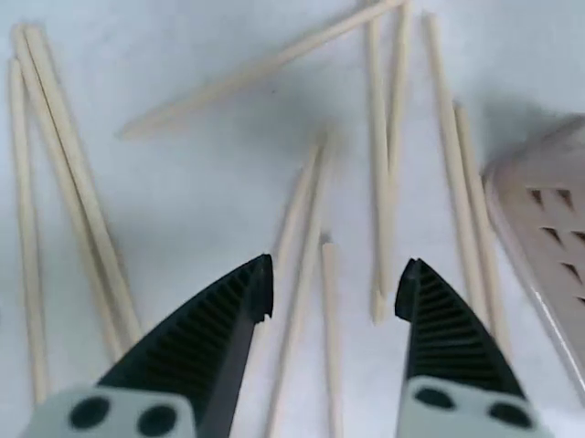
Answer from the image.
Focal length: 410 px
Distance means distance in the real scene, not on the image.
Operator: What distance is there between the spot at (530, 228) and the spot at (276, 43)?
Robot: around 14.0 cm
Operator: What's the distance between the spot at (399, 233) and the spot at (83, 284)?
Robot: around 14.6 cm
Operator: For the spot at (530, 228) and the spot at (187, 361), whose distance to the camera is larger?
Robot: the spot at (530, 228)
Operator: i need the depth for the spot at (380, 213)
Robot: around 19.3 cm
